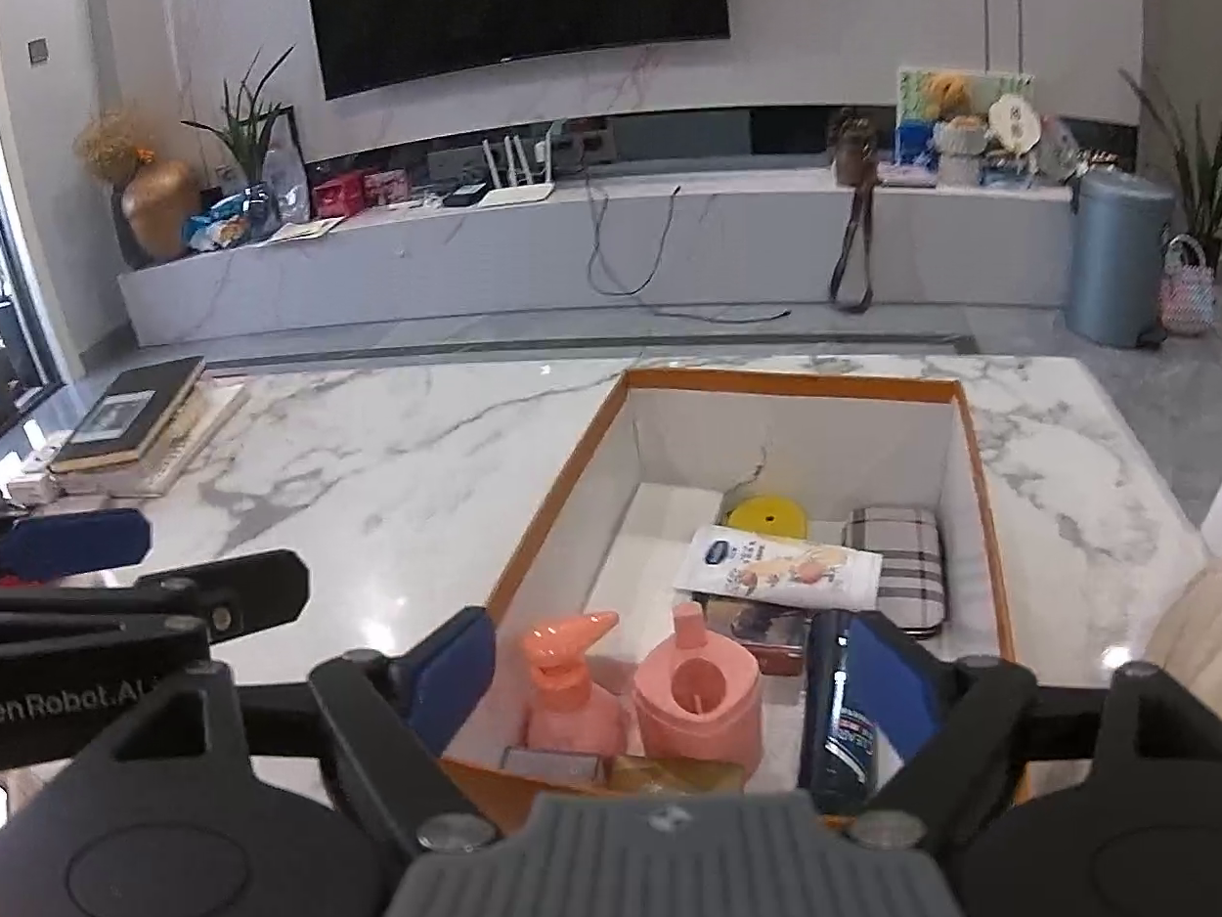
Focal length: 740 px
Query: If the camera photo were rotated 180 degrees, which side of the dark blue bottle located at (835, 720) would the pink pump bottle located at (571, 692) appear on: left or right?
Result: right
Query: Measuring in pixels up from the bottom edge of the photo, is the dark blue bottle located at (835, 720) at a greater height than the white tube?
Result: no
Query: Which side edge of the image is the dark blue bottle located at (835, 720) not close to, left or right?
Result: left
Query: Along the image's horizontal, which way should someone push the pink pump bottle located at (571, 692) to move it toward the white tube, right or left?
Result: right
